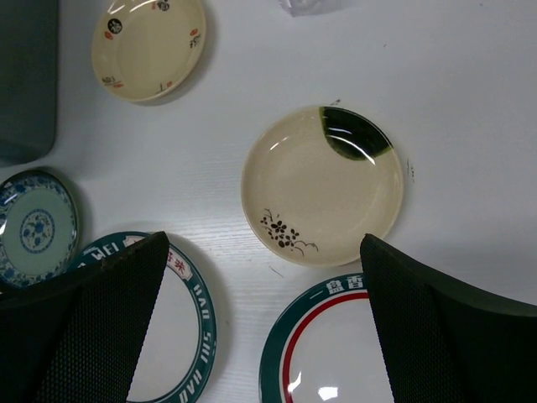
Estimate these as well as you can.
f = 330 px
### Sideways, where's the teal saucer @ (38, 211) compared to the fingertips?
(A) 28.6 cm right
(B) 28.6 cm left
B

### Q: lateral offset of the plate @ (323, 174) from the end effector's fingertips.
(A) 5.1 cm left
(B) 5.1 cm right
B

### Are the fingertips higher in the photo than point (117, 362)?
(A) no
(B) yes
B

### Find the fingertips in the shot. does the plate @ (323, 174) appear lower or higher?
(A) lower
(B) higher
B

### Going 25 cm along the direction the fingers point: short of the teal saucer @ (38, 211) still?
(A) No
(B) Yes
A

